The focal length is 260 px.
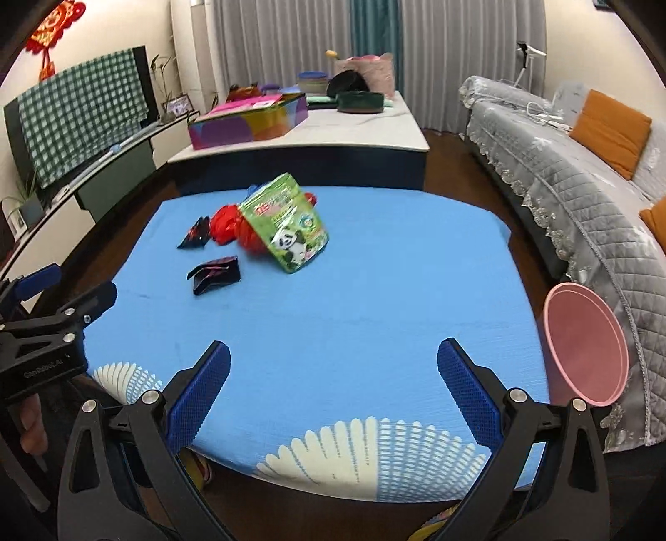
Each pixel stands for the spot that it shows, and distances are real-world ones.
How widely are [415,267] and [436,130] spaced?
213.9 cm

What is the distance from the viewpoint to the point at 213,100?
58.13 inches

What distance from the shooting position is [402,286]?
0.31 metres

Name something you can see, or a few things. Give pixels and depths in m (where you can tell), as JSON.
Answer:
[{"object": "grey sofa", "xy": [583, 175]}, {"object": "green bag", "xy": [287, 229], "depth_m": 0.343}, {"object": "colourful box", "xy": [250, 121], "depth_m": 0.439}, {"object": "low white table", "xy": [375, 133], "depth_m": 0.467}, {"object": "pink bin", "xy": [583, 346]}]

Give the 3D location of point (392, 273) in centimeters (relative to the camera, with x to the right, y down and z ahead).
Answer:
(7.9, 0.0, 33.1)

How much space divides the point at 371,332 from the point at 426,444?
0.14 m

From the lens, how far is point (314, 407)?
218 mm

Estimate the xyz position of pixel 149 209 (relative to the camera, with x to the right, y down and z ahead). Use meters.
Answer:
(-1.095, -0.380, 1.205)

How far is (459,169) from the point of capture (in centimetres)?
129.2

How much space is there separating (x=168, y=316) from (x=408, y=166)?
1.532ft

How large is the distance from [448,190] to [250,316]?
114.7cm

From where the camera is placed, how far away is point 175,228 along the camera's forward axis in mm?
446

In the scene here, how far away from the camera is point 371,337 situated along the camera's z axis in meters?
0.27

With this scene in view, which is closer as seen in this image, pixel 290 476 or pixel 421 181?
pixel 290 476

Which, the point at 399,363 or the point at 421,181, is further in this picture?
the point at 421,181

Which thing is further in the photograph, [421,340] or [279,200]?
[279,200]

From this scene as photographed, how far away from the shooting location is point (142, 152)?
3.514ft

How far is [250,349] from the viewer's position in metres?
0.27
